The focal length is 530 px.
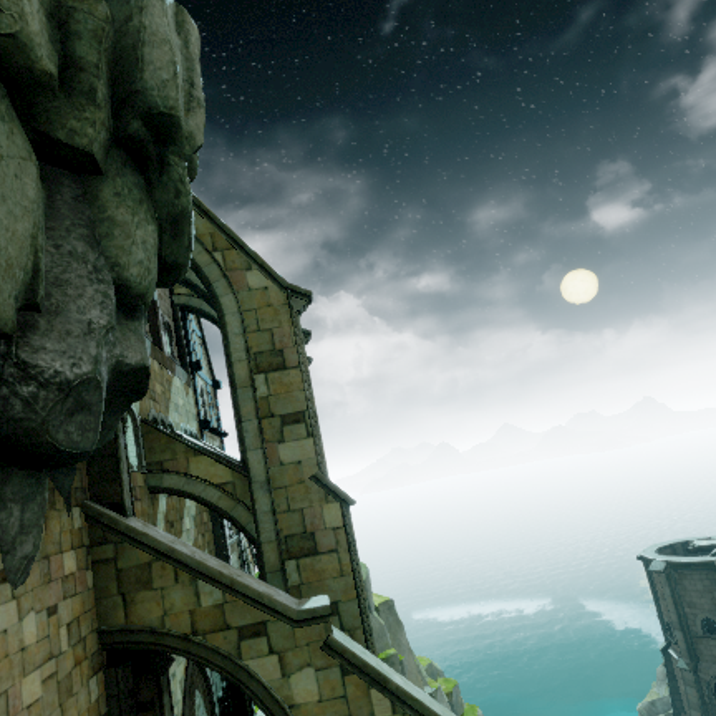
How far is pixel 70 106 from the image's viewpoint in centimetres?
810

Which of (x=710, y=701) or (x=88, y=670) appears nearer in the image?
(x=88, y=670)

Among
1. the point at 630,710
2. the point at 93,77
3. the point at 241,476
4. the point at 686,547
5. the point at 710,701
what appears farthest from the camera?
the point at 630,710

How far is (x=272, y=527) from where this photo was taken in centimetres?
1445

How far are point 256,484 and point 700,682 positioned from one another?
30746mm

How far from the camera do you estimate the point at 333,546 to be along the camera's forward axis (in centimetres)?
1456

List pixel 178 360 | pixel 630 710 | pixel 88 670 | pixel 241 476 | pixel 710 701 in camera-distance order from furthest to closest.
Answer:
pixel 630 710 > pixel 710 701 > pixel 178 360 > pixel 241 476 > pixel 88 670

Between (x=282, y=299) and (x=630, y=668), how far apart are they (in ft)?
259

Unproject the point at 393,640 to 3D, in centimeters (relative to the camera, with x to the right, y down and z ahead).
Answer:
(147, 1254, 2299)

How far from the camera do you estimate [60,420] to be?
24.9 feet

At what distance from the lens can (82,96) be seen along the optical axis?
823 centimetres

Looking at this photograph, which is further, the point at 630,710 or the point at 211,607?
the point at 630,710

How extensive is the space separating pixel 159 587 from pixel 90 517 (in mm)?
1980

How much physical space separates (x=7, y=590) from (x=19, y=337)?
369cm

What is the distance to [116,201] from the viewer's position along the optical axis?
8.96 meters

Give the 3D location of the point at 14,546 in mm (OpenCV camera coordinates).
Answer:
(-5138, 2803, 7406)

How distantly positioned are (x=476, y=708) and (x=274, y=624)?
72.9ft

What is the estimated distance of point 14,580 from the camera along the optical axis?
736 cm

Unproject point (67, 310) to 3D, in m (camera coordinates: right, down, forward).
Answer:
(-4.51, -0.72, 7.92)

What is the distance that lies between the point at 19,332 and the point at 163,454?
8.15 metres

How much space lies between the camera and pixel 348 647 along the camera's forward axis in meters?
10.1

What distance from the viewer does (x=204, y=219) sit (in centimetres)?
1644
